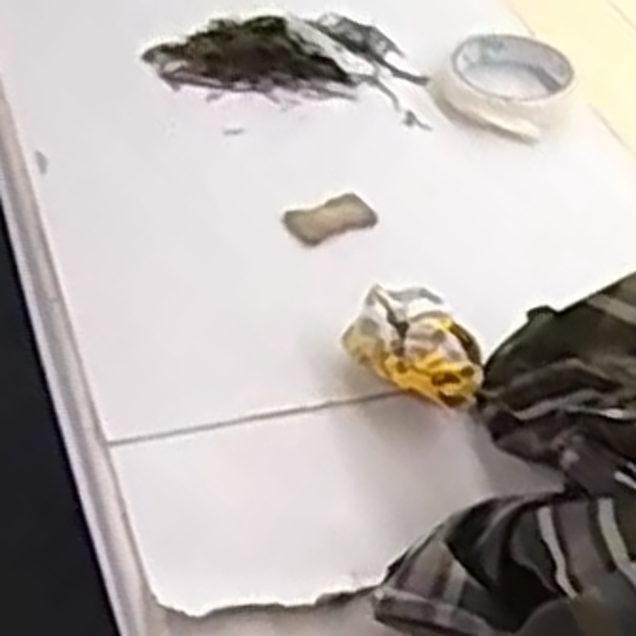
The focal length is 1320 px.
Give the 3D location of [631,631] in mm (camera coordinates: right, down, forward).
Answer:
(110, 111, 450)

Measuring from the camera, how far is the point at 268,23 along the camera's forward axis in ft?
2.972

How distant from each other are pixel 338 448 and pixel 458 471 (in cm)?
5.8

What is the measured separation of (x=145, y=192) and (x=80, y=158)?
0.146ft

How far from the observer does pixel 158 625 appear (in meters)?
0.539

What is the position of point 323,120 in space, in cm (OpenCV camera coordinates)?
(0.5, -12.5, 86.4)

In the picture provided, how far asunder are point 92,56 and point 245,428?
14.06 inches

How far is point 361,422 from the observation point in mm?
643

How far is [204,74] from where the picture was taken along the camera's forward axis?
0.885 m

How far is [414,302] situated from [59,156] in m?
0.258

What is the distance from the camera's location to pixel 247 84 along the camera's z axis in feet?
2.889

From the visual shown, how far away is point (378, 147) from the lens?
2.764 ft

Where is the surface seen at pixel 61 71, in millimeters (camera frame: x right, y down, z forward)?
(-157, -151, 862)

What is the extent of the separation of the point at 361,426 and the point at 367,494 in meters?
0.043

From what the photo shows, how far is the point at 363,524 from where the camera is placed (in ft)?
1.967

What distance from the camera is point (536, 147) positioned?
0.847 metres

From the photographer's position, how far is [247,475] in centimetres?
60.7
